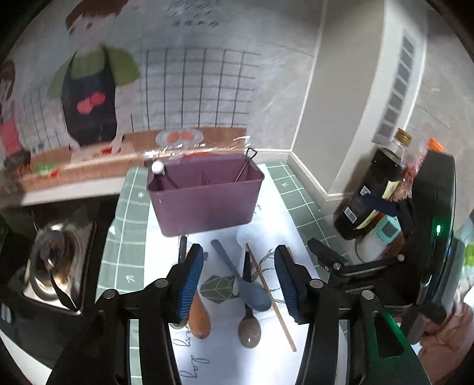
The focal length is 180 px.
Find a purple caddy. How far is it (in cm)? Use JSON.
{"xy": [204, 198], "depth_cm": 28.2}
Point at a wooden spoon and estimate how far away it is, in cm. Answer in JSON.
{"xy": [200, 317], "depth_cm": 21.5}
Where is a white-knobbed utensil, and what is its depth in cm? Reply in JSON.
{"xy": [158, 167], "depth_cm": 27.9}
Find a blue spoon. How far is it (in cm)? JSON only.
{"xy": [249, 290], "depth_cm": 25.0}
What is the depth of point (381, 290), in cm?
9.3
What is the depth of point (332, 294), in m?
0.064
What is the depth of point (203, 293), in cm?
25.3
